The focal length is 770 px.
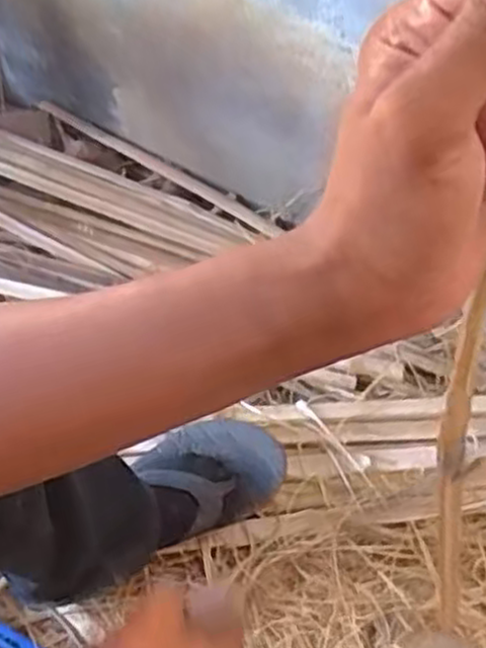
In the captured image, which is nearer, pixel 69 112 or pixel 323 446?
pixel 323 446

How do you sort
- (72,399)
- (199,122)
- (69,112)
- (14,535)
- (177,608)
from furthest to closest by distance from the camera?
(69,112) → (199,122) → (14,535) → (177,608) → (72,399)

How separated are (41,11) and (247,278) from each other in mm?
958

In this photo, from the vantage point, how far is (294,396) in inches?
35.93

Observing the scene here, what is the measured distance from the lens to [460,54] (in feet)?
0.65

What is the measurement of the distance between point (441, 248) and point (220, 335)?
0.08m

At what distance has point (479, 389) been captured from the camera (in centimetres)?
88.9

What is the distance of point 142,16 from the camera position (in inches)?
37.57

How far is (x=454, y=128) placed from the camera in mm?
204

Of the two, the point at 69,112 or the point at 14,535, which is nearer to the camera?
the point at 14,535

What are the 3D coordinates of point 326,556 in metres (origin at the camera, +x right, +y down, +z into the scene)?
(0.086, 0.239, 0.787)

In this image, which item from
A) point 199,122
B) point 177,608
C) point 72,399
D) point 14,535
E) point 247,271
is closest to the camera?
point 247,271

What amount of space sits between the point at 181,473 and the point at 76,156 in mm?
565

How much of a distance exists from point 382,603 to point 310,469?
15.6cm

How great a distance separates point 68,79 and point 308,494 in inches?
27.62

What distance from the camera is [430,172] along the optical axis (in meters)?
0.21

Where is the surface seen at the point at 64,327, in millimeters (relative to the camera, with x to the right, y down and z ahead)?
(-66, 1, 281)

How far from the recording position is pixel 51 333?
282 mm

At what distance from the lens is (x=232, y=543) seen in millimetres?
805

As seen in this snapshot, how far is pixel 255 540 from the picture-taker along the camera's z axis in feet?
2.65

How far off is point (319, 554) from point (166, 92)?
626 mm

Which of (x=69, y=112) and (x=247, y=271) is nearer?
(x=247, y=271)

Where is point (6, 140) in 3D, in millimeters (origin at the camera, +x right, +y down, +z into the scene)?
(-343, -266, 1112)
